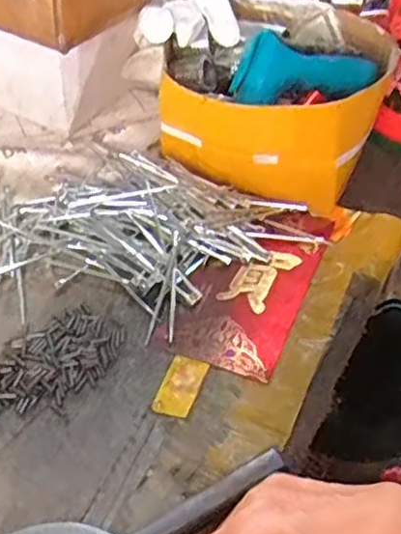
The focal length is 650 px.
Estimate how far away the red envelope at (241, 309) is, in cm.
48.5
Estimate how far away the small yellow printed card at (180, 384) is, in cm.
42.9
